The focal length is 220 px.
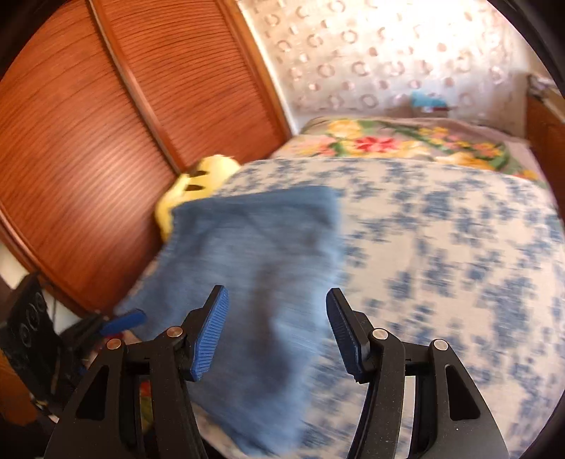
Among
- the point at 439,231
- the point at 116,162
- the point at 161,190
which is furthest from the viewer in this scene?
the point at 161,190

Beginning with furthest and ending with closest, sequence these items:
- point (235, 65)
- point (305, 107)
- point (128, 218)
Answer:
point (305, 107), point (235, 65), point (128, 218)

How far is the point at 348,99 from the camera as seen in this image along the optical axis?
1.65m

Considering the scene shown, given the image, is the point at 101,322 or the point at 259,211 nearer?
the point at 101,322

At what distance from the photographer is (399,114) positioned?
148.1 cm

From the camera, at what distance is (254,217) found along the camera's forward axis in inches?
10.78

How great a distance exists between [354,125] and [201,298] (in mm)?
1218

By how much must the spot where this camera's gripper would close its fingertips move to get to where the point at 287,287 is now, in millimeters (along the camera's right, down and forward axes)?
(10, 15, 73)

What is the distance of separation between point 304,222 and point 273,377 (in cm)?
16.7

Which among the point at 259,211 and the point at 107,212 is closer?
the point at 259,211

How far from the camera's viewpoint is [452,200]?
22.7cm

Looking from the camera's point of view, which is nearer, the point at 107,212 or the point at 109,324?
the point at 109,324

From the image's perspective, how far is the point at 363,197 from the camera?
0.972 ft

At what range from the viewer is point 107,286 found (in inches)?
25.44

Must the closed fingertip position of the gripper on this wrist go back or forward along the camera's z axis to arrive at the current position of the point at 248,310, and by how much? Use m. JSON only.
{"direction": "forward", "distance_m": 0.072}

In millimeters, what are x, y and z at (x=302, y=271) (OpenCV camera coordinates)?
(25, 37, 209)

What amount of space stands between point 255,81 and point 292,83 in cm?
102.0

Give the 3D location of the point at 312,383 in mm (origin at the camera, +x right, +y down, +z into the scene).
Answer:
(32, 132, 157)

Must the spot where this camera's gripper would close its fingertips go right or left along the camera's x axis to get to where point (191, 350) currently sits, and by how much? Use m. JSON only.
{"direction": "left", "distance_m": 0.033}

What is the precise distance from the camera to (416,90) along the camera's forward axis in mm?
1227

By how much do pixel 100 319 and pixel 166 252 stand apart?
157mm

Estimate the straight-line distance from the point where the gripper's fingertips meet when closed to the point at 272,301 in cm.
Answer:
7.5

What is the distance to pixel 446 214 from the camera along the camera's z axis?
21.7 cm

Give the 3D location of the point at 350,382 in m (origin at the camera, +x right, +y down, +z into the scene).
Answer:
(0.063, 0.127, 0.146)

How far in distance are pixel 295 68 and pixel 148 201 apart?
1830 millimetres

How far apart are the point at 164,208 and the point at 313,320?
658 mm

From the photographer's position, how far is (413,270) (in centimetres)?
19.4
